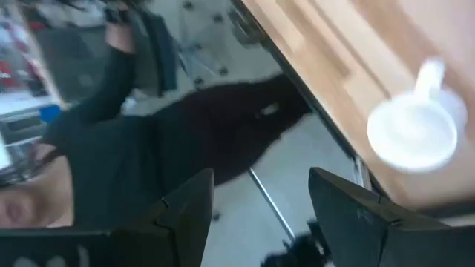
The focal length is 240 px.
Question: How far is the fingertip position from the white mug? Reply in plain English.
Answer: roughly 318 mm

